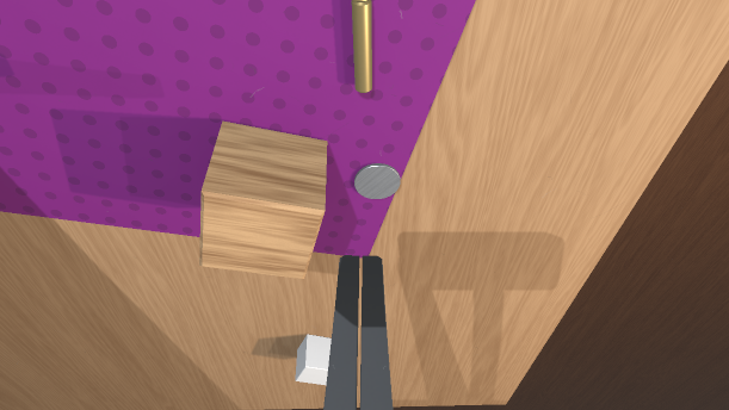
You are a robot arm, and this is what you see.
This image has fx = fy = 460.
Query: What's the camera depth reading for the cube located at (x=263, y=202)? Reply in plain English.
Result: From the viewpoint of this photo, the cube located at (x=263, y=202) is 187 millimetres away.
Query: Depth check: which is nearer the camera, the point at (x=549, y=4) or the coin located at (x=377, y=181)? Reply in plain English.
Result: From the camera's viewpoint, the closer of the point at (x=549, y=4) and the coin located at (x=377, y=181) is the point at (x=549, y=4).
Query: Which is closer to where the photo was taken from, the point at (x=337, y=172) or the point at (x=73, y=293)? Reply in plain English.
Result: Of the point at (x=337, y=172) and the point at (x=73, y=293), the lower depth value goes to the point at (x=337, y=172).
Query: Could you estimate how far the point at (x=635, y=263) is from the camera? Reply in plain English.
Result: The point at (x=635, y=263) sits 1645 millimetres from the camera.
